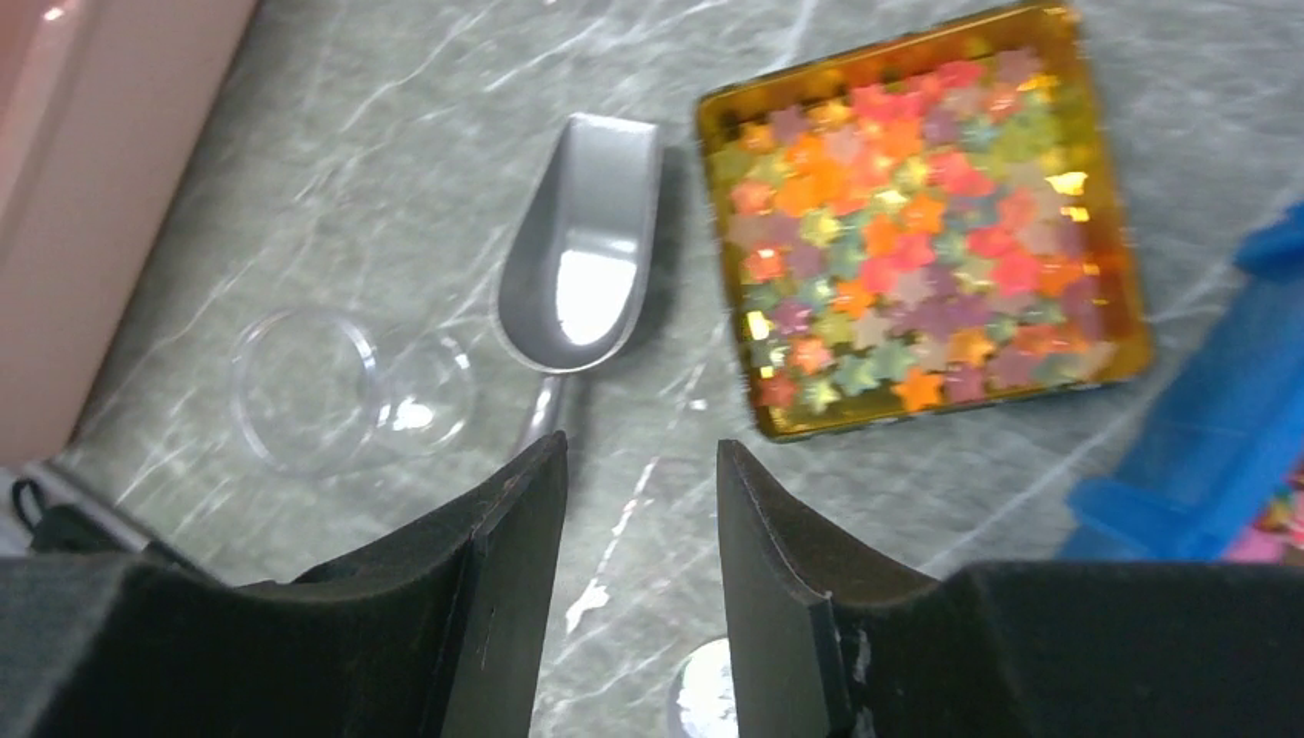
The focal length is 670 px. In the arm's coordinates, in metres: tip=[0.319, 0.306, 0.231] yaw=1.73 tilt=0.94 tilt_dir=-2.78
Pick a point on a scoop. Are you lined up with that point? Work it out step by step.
Scoop: at (572, 285)
Where the gripper would land if lowered straight down: (757, 420)
Error right in the picture: about -0.109 m
Error up in the picture: about 0.077 m
Picture right, in the arm's axes = (cos(yaw), sin(yaw)) = (cos(1.73), sin(1.73)) = (-0.159, 0.987)
Picture up, in the arm's axes = (-sin(yaw), cos(yaw)) = (-0.987, -0.159)
Move = error right * picture right + error up * picture up = -0.109 * (-0.159, 0.987) + 0.077 * (-0.987, -0.159) = (-0.059, -0.120) m
Target = tip + move = (0.319, 0.306) + (-0.059, -0.120) = (0.260, 0.186) m
Distance to move = sqrt((-0.059)^2 + (-0.120)^2) = 0.134 m
Lined up (within 0.02 m)? 0.134 >= 0.02, so no
